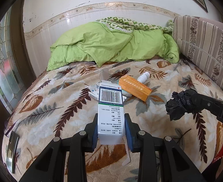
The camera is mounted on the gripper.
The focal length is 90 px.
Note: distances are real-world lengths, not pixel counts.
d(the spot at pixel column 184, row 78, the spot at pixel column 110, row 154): 446 mm
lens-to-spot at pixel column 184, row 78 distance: 325 mm
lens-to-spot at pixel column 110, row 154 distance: 135 mm
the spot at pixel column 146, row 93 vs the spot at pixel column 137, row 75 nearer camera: the spot at pixel column 146, row 93
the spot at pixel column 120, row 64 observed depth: 529 mm
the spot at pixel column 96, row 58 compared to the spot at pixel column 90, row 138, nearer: the spot at pixel column 90, row 138
